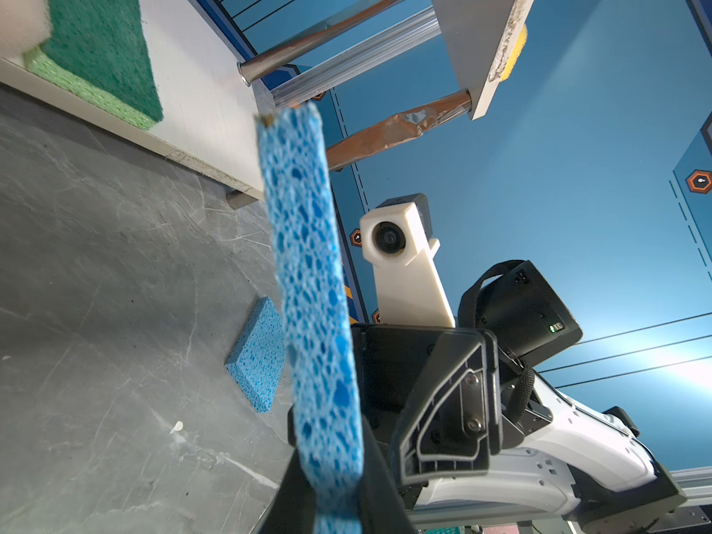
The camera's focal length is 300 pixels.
I need to know which is nearer the camera, pixel column 416, row 308 or pixel column 495, row 255.

pixel column 416, row 308

I'm trying to tell which is farther from the camera, pixel column 575, row 51 or pixel column 191, row 150.

pixel column 575, row 51

How much distance separates the camera from pixel column 493, row 159 in centimetres? Digits only.

70.1

